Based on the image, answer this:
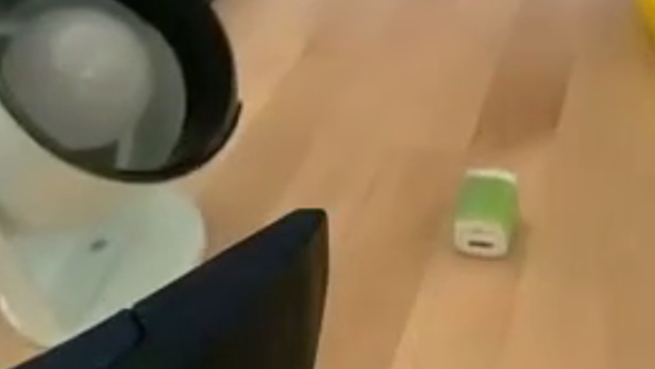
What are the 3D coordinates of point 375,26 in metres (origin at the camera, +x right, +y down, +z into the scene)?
(0.036, -0.115, 0.586)

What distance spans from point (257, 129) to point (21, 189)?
0.665ft

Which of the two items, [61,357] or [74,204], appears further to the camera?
[74,204]

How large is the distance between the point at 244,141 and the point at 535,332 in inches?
8.75

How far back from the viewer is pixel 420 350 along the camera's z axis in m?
0.375

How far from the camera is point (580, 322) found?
0.367 m

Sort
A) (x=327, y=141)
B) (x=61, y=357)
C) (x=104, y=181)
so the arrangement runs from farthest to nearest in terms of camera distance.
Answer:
1. (x=327, y=141)
2. (x=104, y=181)
3. (x=61, y=357)

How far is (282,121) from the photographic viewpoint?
1.700ft

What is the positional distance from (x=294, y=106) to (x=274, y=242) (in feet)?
1.425

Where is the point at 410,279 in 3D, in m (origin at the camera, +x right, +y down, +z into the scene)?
(0.042, 0.046, 0.406)

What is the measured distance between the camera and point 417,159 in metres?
0.470

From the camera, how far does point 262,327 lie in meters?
0.084

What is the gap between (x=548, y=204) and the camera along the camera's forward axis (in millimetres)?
426

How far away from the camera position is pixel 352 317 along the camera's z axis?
1.298ft

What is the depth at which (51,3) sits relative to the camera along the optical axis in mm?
347

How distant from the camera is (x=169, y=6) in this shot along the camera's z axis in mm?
373

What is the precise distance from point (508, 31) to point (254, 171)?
0.205m

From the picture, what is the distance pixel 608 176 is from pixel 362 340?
0.534 feet

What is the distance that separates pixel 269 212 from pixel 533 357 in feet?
0.556

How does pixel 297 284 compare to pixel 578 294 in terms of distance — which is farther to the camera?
pixel 578 294

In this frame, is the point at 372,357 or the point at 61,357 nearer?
the point at 61,357

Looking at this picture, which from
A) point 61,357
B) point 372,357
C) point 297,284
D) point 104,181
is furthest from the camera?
point 372,357

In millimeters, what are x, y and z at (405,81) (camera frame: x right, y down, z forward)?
(52, -68, 529)
